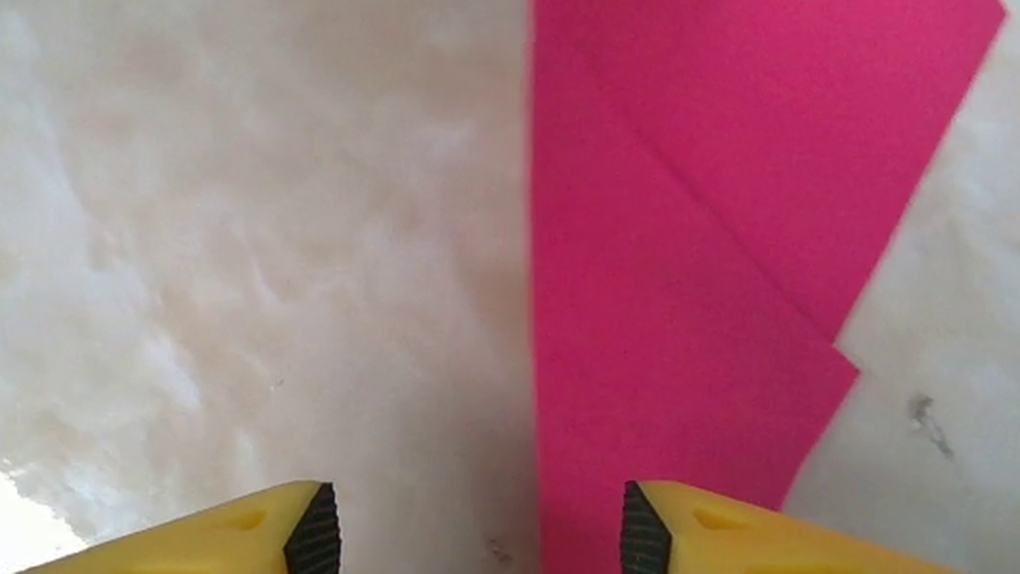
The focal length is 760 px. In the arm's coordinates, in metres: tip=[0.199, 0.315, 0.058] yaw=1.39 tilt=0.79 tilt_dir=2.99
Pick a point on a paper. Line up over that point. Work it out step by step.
Paper: at (737, 129)
Where the gripper would land: (488, 511)
Gap right in the picture ≈ 0.053 m
Gap up in the picture ≈ 0.076 m
Picture right, in the arm's axes = (cos(yaw), sin(yaw)) = (cos(1.39), sin(1.39)) = (0.180, 0.984)
Picture up, in the arm's axes = (-sin(yaw), cos(yaw)) = (-0.984, 0.180)
Move = gap right × picture right + gap up × picture up = 0.053 × (0.180, 0.984) + 0.076 × (-0.984, 0.180) = (-0.065, 0.066) m
Target = tip + move = (0.199, 0.315) + (-0.065, 0.066) = (0.134, 0.381) m
Length of the move = √((-0.065)² + 0.066²) = 0.093 m
Already lined up (within 0.02 m)? 0.093 ≥ 0.02, so no
